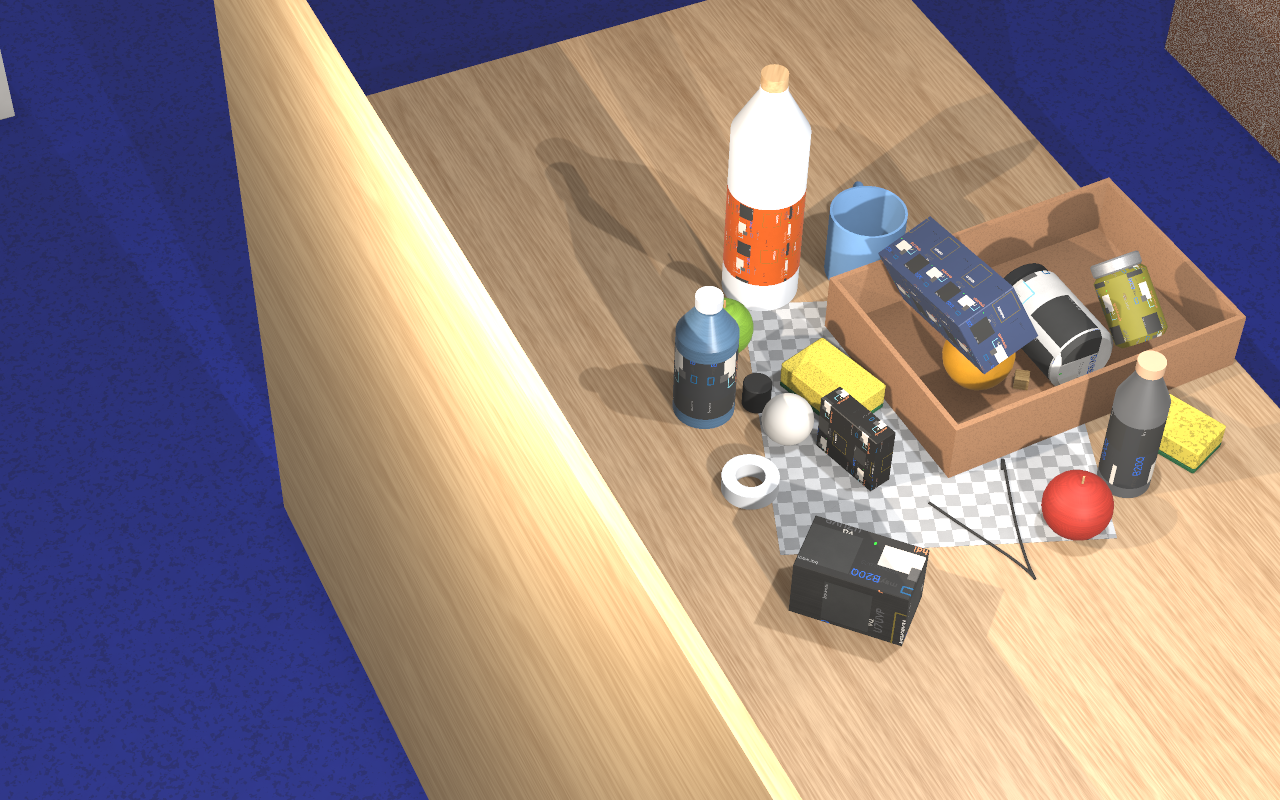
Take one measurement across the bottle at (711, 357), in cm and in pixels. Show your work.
Real span ≈ 6.7 cm
Edges: (674, 356), (737, 358)
Span in pixels = √((737 - 674)² + (358 - 356)²) = 63 px
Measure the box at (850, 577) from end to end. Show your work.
Real span ≈ 13.1 cm
Edges: (795, 560), (920, 599)
Span in pixels = √((920 - 795)² + (599 - 560)²) = 131 px
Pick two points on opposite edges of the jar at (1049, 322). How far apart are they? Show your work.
Real span ≈ 14.5 cm
Edges: (1007, 274), (1092, 371)
Span in pixels = √((1092 - 1007)² + (371 - 274)²) = 129 px
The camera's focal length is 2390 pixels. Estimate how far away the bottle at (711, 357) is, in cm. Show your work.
Distance = focal length × real span / span in pixels = 2390 × 6.7 / 63 = 254.2 cm
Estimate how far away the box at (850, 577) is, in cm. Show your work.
Distance = focal length × real span / span in pixels = 2390 × 13.1 / 131 = 239.0 cm
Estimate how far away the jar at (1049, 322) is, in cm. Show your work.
Distance = focal length × real span / span in pixels = 2390 × 14.5 / 129 = 268.6 cm
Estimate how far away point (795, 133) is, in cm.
256.4
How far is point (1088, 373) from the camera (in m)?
2.639
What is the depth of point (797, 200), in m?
2.628
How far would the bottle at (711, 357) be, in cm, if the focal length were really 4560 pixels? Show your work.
Distance = focal length × real span / span in pixels = 4560 × 6.7 / 63 = 485.0 cm
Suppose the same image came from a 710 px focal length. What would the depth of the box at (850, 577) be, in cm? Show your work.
Distance = focal length × real span / span in pixels = 710 × 13.1 / 131 = 71.0 cm
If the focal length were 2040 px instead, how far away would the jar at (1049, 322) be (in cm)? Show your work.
Distance = focal length × real span / span in pixels = 2040 × 14.5 / 129 = 229.3 cm
